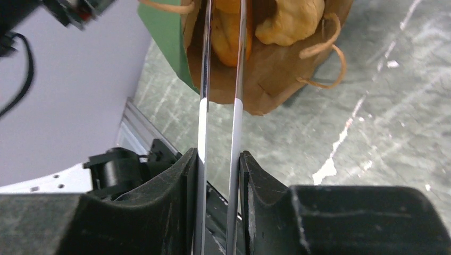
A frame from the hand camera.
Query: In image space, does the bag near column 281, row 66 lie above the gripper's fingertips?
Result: Yes.
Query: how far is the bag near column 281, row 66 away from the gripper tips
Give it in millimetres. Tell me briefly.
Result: It measures 172mm.
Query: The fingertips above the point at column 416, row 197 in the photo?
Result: Yes.
